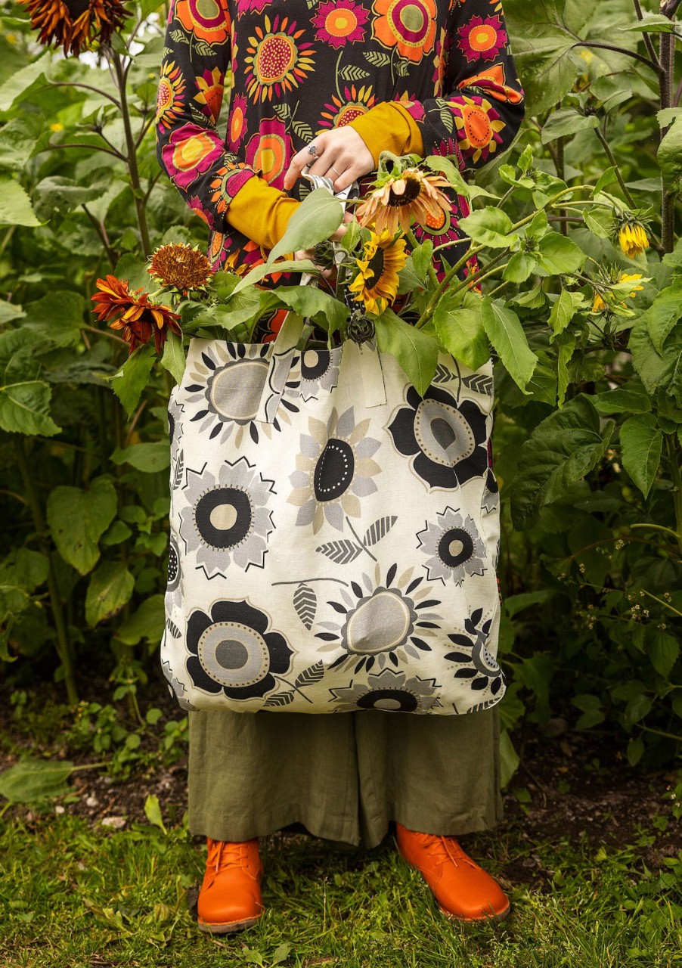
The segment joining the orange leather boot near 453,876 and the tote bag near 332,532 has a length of 2.0 feet.
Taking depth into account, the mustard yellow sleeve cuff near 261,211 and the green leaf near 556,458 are 1.8 feet apart.
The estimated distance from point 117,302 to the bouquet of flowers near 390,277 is 1.1 feet.
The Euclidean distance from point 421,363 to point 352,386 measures 0.4 feet.
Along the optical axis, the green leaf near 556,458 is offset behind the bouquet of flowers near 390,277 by 1.1 feet.
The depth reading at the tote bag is 5.7 feet.
